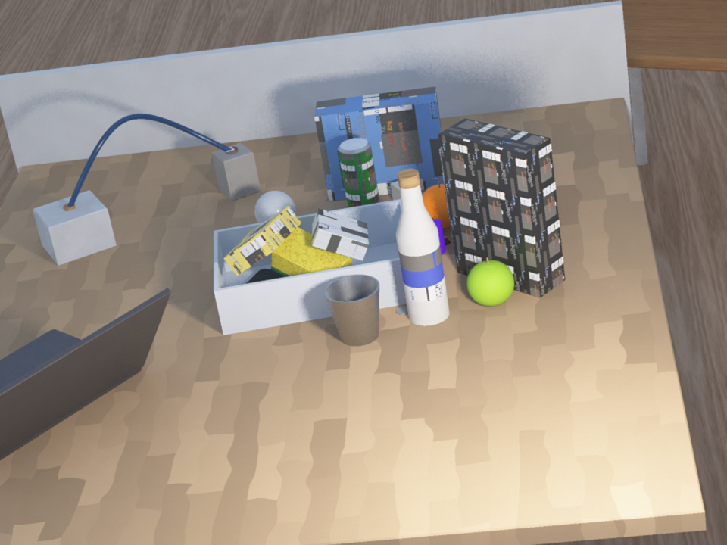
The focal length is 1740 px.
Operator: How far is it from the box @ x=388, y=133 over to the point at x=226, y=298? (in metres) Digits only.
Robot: 0.48
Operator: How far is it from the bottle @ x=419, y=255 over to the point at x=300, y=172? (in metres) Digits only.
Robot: 0.63
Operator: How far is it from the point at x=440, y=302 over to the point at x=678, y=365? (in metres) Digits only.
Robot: 1.11
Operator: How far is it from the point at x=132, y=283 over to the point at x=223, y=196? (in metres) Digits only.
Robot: 0.31
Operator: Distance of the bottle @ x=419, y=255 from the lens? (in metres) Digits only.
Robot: 2.47
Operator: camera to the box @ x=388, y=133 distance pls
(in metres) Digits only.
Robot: 2.87
